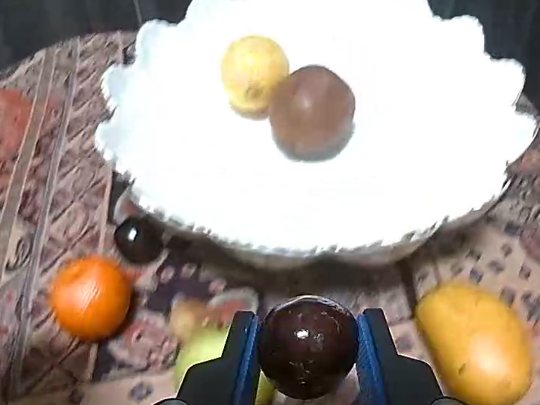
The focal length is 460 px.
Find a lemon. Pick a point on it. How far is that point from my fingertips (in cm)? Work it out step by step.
Where the fingertips would meet: at (311, 328), depth ≈ 12.9 cm
Lemon: at (252, 63), depth ≈ 31.3 cm
Ahead = object depth − fingertip depth = 31.3 − 12.9 = 18.4 cm
Right of the fingertips ≈ -4.0 cm
Down from the fingertips ≈ -13.4 cm
Straight-line distance = √(ahead² + right² + down²) = √(18.4² + (-4.0)² + (-13.4)²) = 23.1 cm
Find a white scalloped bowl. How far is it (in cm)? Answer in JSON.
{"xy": [439, 128], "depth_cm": 32.6}
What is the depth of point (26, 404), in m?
0.205
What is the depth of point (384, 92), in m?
0.360
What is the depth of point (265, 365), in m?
0.111
